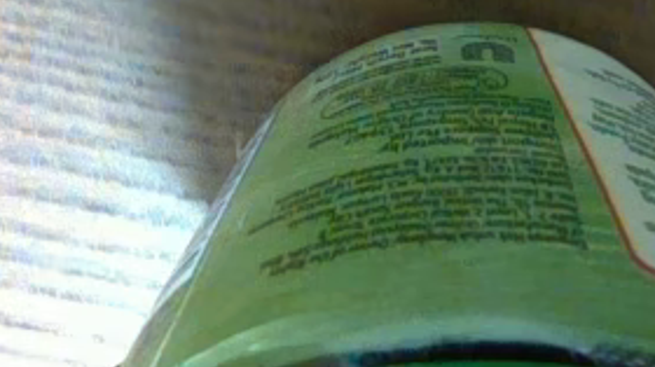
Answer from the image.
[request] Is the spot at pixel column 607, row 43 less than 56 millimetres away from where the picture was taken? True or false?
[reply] false
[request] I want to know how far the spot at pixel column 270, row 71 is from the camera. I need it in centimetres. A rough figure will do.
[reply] Estimated at 11 centimetres.
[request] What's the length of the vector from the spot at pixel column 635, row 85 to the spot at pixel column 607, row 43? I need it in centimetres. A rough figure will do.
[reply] They're about 1 centimetre apart.
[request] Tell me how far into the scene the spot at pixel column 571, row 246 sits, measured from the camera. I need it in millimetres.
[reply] Close to 58 millimetres.
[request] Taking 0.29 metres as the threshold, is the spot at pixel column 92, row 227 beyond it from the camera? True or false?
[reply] false
